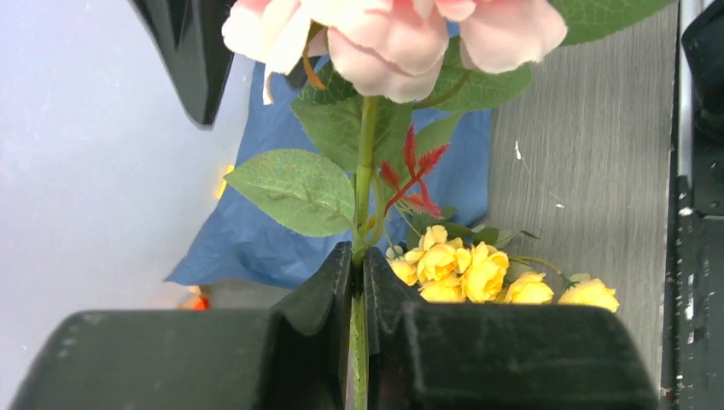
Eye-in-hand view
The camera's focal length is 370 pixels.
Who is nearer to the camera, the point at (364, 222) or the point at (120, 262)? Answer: Between the point at (364, 222) and the point at (120, 262), the one more in the foreground is the point at (364, 222).
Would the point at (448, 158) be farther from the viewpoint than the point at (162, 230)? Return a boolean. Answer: false
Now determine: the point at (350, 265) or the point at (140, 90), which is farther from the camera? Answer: Of the point at (350, 265) and the point at (140, 90), the more distant from the viewpoint is the point at (140, 90).
